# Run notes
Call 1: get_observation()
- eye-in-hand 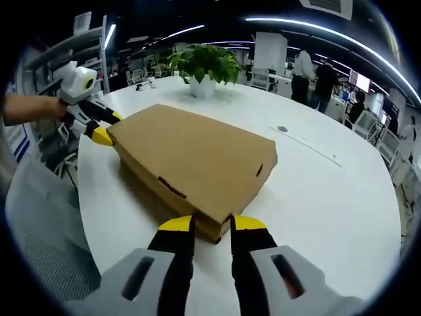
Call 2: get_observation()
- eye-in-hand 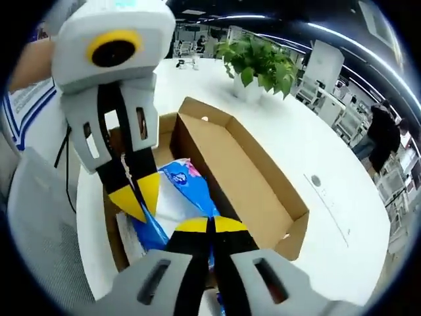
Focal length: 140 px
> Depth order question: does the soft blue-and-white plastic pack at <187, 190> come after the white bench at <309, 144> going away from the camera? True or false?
false
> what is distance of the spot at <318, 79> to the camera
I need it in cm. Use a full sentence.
Looking through the camera, the spot at <318, 79> is about 319.4 centimeters away.
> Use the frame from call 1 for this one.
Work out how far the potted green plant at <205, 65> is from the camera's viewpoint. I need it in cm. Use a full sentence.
The photo places the potted green plant at <205, 65> at a depth of 53.5 centimeters.
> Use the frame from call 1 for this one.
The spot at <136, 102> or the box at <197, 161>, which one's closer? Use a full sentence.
Between the box at <197, 161> and the spot at <136, 102>, the one more in the foreground is the box at <197, 161>.
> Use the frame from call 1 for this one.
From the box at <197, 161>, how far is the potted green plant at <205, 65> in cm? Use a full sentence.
The estimated distance from the potted green plant at <205, 65> to the box at <197, 161> is 56.7 centimeters.
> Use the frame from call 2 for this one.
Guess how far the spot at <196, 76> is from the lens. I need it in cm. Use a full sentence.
The photo places the spot at <196, 76> at a depth of 75.4 centimeters.
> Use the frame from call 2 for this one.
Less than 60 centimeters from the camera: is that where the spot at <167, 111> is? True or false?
true
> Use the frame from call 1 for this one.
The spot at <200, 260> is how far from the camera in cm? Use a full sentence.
The spot at <200, 260> has a depth from the camera of 14.4 centimeters.
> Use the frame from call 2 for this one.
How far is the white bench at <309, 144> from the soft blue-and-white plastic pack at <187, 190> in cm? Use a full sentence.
The distance separating the white bench at <309, 144> and the soft blue-and-white plastic pack at <187, 190> is roughly 50.3 centimeters.
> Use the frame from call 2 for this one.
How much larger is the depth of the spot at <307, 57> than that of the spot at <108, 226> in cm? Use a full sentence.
The range offset of the spot at <307, 57> beyond the spot at <108, 226> is 313.2 centimeters.
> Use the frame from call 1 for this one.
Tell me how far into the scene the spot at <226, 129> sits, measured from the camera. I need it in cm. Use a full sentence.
The spot at <226, 129> is at a depth of 21.0 centimeters.
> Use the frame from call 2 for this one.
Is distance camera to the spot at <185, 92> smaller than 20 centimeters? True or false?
false
